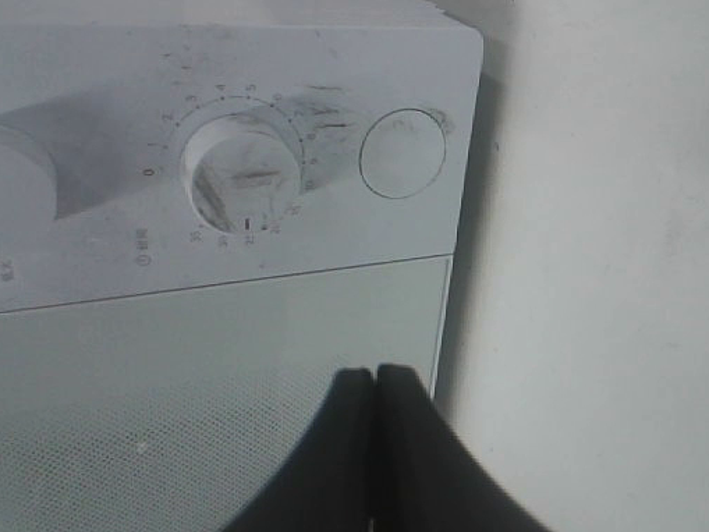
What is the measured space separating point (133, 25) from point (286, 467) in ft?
0.54

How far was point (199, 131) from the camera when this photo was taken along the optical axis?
0.23m

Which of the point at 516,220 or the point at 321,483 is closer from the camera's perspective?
the point at 321,483

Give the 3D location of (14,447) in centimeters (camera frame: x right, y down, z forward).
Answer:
(-12.3, 6.5, 26.0)

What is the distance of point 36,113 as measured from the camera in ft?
0.68

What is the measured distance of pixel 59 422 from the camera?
26.2cm

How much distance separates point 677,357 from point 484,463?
140 millimetres

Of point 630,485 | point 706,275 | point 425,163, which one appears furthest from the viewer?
point 425,163

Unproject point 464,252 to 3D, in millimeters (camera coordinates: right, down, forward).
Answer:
(50, -6, 317)

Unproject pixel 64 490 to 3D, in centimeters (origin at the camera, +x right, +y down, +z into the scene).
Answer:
(-11.1, 8.6, 27.7)

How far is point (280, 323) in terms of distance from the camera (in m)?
0.28

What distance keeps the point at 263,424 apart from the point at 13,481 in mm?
94

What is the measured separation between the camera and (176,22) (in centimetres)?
21.2

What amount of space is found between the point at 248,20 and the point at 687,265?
0.504 feet

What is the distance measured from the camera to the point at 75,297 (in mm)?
239

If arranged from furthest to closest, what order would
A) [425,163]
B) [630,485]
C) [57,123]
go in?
[425,163] → [630,485] → [57,123]

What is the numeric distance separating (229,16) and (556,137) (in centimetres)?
11.9

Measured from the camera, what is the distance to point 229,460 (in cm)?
30.1

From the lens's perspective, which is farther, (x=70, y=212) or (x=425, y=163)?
(x=425, y=163)

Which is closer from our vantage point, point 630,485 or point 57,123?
point 57,123

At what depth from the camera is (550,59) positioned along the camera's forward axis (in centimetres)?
24.1

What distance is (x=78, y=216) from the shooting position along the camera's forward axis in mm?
226

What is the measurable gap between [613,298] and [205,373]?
0.15 m
